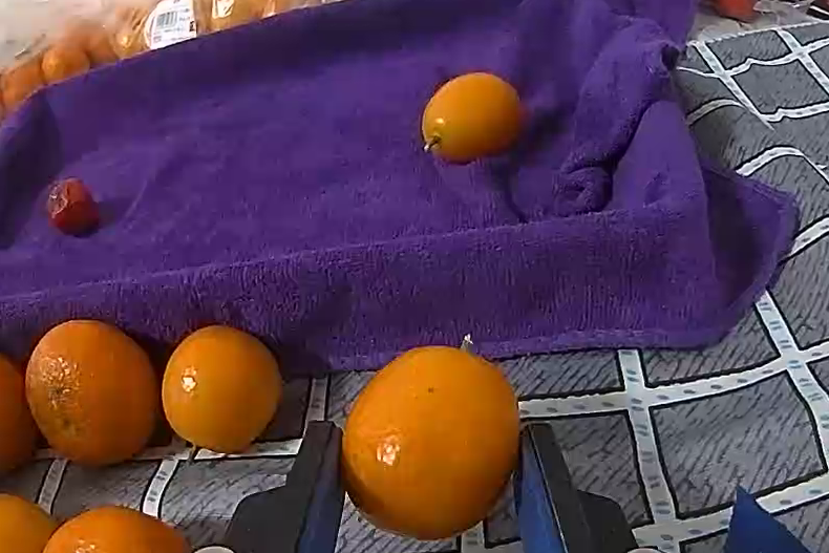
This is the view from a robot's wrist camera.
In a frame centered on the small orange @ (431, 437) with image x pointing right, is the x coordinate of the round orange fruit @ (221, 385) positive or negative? negative
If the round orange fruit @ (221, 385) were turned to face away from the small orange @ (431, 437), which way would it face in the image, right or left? left
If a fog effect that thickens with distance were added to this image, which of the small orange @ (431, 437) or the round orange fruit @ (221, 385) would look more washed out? the round orange fruit
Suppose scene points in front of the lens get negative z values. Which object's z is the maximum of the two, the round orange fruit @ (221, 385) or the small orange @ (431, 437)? the small orange
